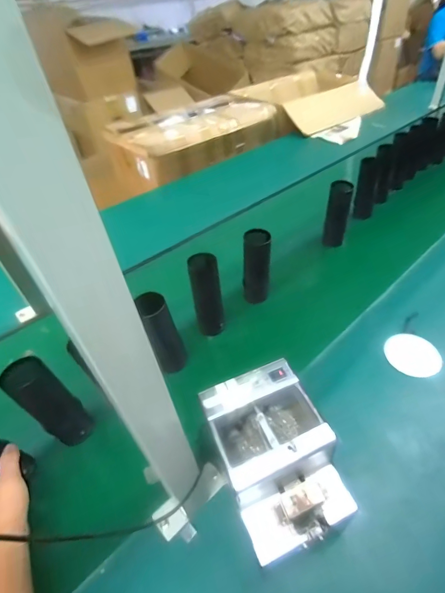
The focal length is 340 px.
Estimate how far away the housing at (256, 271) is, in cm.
73.2
